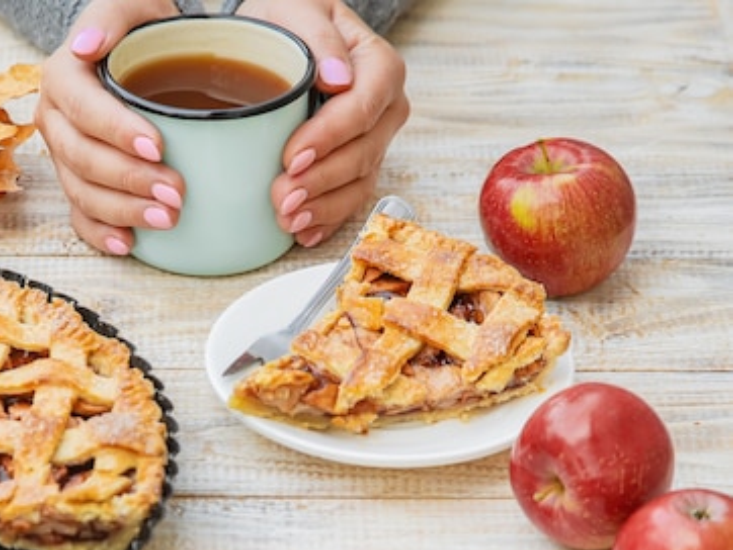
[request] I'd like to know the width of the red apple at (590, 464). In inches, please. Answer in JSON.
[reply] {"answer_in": 2.7}
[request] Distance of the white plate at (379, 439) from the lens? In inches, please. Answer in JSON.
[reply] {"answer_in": 38.3}
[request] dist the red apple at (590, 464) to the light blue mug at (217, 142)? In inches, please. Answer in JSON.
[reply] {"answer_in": 9.3}
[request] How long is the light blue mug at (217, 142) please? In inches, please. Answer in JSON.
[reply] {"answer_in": 4.8}
